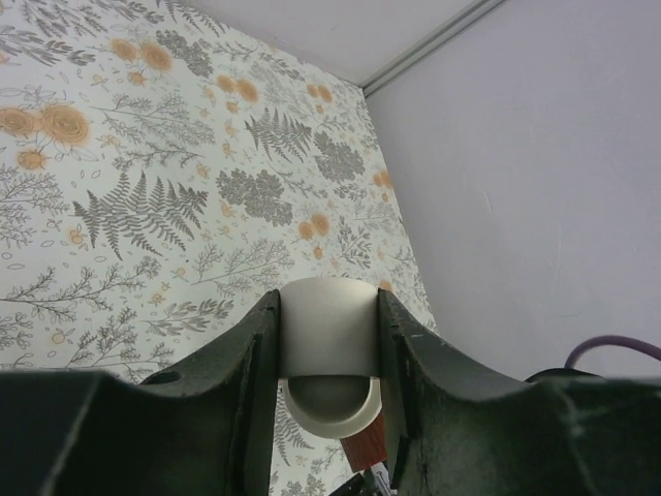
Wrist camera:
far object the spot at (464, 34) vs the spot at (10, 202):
The spot at (464, 34).
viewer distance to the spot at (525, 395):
4 centimeters.
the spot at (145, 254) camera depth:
43 centimeters.
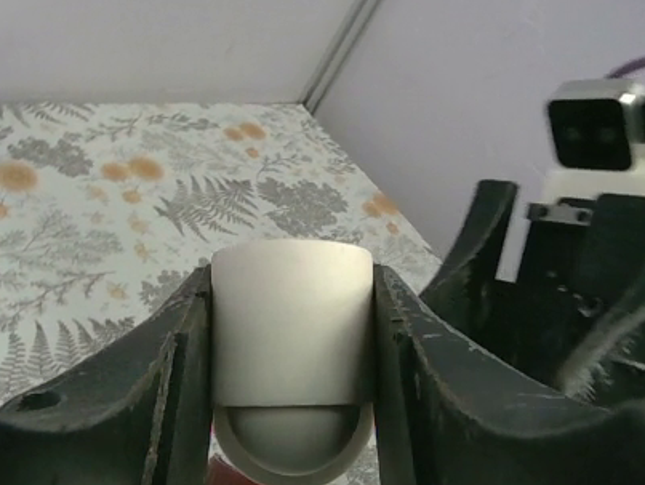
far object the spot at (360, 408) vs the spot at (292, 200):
The spot at (292, 200).
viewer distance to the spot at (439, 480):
8 centimeters.
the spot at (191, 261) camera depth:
64 centimeters.
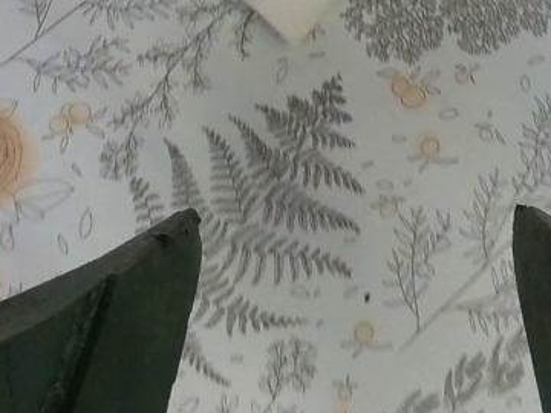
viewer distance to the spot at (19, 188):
28 centimeters.
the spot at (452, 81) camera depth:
26 centimeters.
